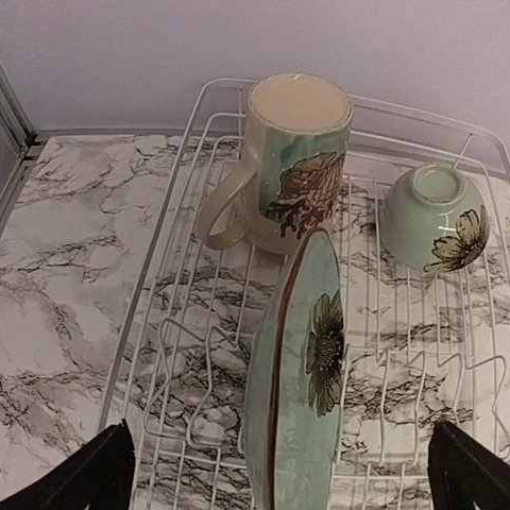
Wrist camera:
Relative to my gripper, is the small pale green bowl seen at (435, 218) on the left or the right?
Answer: The answer is right.
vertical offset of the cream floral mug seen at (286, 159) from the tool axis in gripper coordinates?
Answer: You'd move 52 millimetres up.
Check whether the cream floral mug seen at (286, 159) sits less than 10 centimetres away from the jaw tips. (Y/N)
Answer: N
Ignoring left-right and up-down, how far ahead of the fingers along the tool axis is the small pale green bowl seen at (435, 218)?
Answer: Approximately 220 millimetres.
